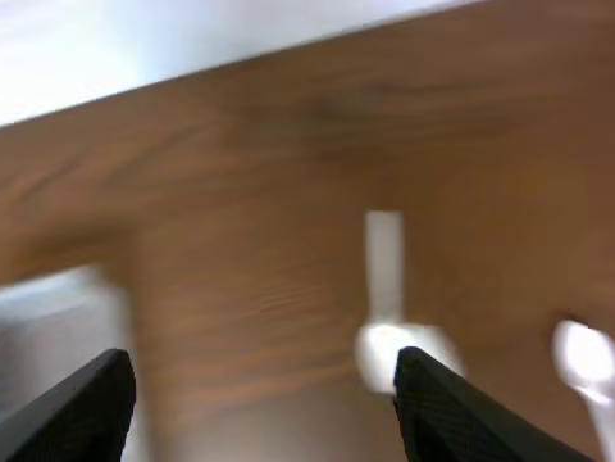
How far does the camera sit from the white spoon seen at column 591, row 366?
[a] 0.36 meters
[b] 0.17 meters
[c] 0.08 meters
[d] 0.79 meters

a

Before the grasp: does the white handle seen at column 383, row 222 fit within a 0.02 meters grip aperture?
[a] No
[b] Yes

a

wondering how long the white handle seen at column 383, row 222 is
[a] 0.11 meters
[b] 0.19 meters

a

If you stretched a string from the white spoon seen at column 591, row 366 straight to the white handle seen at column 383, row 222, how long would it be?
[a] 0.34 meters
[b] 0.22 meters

b

